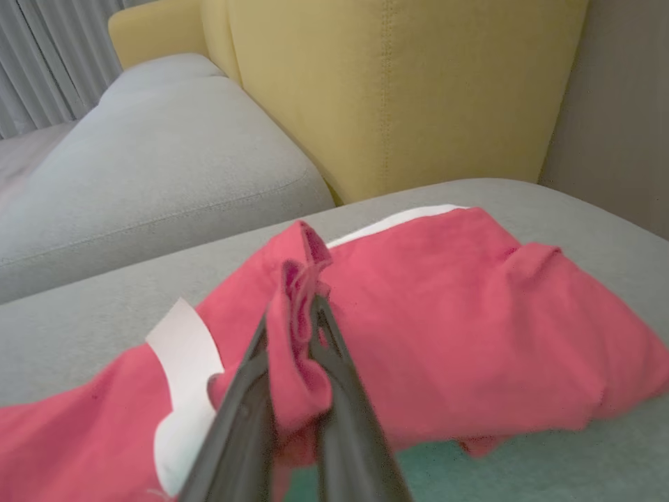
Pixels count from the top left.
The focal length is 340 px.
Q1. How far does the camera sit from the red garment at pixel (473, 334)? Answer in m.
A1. 0.158

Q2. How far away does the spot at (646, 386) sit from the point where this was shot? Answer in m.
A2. 0.153

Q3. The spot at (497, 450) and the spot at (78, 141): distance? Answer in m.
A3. 0.945

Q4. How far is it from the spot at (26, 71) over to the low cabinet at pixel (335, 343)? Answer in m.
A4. No low cabinet in view

